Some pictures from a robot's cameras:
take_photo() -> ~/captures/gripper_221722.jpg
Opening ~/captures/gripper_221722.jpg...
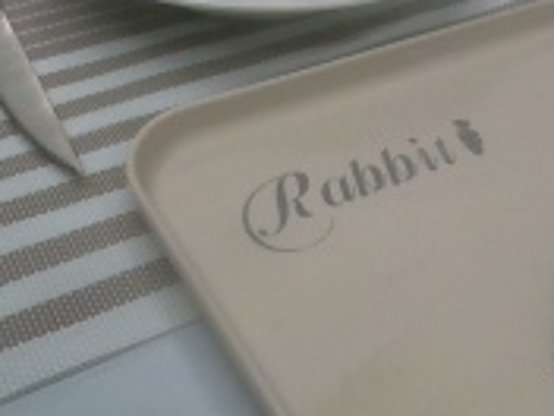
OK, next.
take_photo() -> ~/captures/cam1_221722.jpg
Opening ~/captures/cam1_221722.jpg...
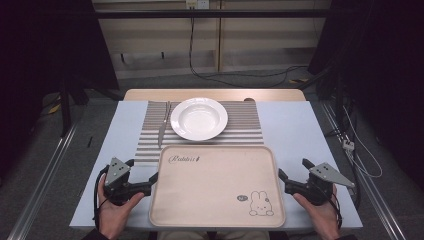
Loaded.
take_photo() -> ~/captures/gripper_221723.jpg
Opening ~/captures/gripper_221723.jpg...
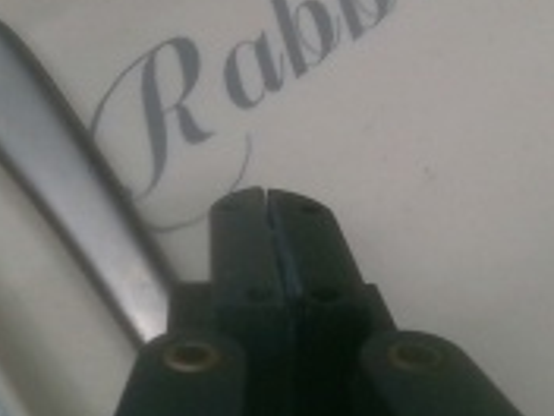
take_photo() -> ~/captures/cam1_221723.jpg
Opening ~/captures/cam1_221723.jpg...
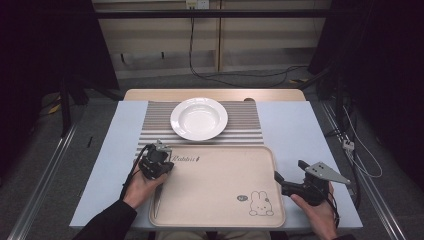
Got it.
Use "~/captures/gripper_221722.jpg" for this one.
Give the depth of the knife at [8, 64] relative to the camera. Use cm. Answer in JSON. {"result_cm": 27.2}
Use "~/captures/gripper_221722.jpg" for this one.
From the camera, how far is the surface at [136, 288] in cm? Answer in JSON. {"result_cm": 19.8}
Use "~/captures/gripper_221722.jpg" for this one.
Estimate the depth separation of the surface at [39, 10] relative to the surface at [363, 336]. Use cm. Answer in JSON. {"result_cm": 11.2}
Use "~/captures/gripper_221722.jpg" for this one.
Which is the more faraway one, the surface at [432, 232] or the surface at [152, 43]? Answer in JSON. {"result": "surface at [152, 43]"}
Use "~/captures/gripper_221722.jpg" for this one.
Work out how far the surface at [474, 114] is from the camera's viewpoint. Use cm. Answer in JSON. {"result_cm": 26.9}
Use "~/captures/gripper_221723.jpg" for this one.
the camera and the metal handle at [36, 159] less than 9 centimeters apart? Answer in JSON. {"result": false}
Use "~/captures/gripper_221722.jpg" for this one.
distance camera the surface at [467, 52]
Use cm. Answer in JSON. {"result_cm": 29.7}
